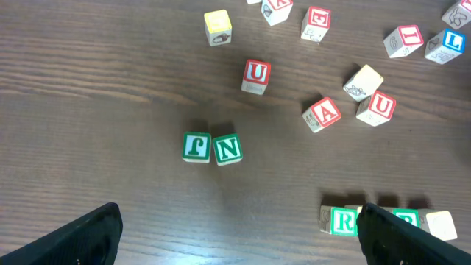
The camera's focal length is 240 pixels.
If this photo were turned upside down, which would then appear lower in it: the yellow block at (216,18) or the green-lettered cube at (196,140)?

the yellow block

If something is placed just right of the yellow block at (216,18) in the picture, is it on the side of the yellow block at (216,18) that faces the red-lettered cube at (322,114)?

yes

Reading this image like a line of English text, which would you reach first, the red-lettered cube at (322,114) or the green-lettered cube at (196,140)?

the green-lettered cube

